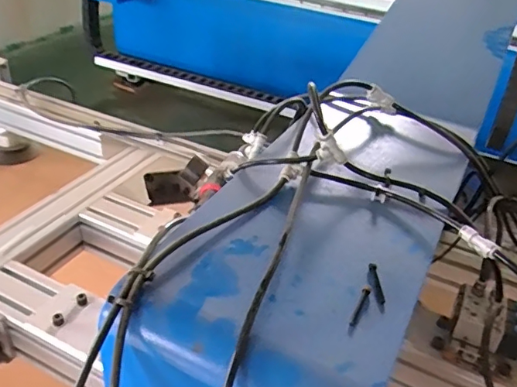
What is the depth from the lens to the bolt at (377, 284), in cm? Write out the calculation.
Edge pixels: (371, 263), (382, 305)
True span across the line of sight: about 4.1 cm
Span in the image = sqrt((382 - 371)^2 + (305 - 263)^2) = 43 px
Focal length: about 510 px
Depth = focal length * true span / span in the image = 510 * 4.1 / 43 = 48.6 cm
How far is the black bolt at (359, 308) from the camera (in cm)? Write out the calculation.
Edge pixels: (368, 286), (350, 326)
True span across the line of sight: about 4.0 cm
Span in the image = sqrt((368 - 350)^2 + (326 - 286)^2) = 44 px
Depth = focal length * true span / span in the image = 510 * 4.0 / 44 = 46.4 cm
